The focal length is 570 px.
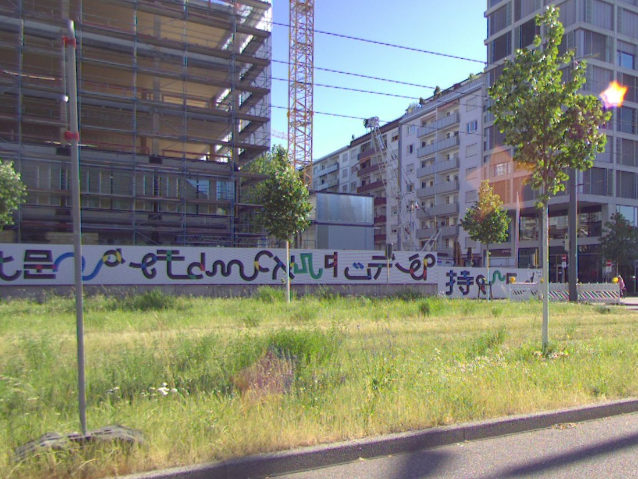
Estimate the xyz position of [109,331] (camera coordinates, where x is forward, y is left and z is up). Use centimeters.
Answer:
(1324, 446, -194)

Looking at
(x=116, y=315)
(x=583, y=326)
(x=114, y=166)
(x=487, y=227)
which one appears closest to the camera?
(x=583, y=326)

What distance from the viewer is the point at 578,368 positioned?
21.9 ft

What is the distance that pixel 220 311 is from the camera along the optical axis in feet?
60.9

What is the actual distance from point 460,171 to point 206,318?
2524 inches

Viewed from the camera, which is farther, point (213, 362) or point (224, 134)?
point (224, 134)

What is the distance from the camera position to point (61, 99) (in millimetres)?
4244

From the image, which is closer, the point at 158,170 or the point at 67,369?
the point at 67,369

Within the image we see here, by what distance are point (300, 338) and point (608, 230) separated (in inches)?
1794

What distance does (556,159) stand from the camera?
895cm

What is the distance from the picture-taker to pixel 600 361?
22.8ft

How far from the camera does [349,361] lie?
27.6 ft

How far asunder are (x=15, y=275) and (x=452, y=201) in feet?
183

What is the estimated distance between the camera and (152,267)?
109 ft

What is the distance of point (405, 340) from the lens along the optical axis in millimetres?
10871

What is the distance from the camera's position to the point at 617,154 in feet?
172

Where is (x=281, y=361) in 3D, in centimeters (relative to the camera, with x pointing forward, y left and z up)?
(801, 50, -162)

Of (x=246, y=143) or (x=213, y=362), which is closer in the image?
(x=213, y=362)

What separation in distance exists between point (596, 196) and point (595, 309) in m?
37.1

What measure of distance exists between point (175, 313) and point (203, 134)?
33058 mm

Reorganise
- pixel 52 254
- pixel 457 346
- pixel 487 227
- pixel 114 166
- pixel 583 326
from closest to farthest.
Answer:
1. pixel 457 346
2. pixel 583 326
3. pixel 487 227
4. pixel 52 254
5. pixel 114 166

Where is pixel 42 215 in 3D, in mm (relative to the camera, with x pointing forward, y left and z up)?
(39160, 17004, 1369)

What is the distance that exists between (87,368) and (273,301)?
1250 centimetres
